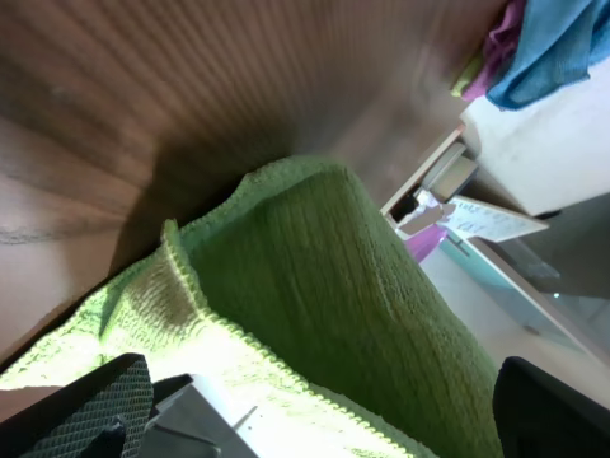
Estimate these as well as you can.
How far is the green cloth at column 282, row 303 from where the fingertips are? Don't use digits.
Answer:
ten centimetres
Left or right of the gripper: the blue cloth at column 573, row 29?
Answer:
right
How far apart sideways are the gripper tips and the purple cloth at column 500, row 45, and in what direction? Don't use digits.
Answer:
eighteen centimetres right
